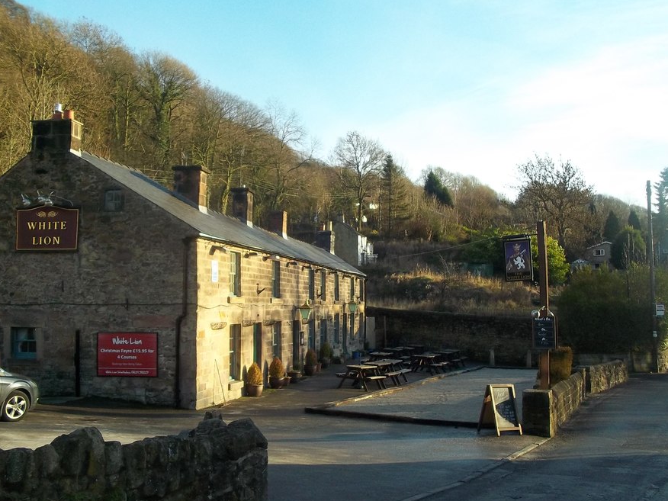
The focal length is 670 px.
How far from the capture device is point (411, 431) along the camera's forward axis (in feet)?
51.9

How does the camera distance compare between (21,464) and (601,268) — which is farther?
(601,268)

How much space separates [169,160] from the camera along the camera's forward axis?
1702 inches

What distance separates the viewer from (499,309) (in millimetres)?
43659

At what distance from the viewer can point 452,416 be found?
17.5m

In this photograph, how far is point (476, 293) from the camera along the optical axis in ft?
158

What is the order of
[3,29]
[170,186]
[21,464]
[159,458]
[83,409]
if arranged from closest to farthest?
[21,464]
[159,458]
[83,409]
[3,29]
[170,186]

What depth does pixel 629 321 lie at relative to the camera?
35.0m

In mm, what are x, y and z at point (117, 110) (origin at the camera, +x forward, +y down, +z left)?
(42047, -8760, 13554)

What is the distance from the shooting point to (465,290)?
4876 centimetres

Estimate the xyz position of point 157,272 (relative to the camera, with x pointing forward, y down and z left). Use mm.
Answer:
(19395, 641, 5112)

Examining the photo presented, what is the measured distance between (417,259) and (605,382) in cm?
3348

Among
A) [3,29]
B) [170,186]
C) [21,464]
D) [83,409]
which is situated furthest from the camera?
[170,186]

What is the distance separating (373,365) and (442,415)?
701cm

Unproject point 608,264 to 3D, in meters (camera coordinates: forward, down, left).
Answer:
(68.62, 1.48, -27.85)

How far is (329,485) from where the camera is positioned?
9.80 m

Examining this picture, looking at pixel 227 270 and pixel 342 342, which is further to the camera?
pixel 342 342

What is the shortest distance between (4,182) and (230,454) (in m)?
16.8

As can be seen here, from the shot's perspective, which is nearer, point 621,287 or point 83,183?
point 83,183

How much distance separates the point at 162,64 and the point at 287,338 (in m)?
27.0

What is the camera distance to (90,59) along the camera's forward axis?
41.3 m

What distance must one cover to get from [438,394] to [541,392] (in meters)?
7.71

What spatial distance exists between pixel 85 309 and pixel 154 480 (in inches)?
599
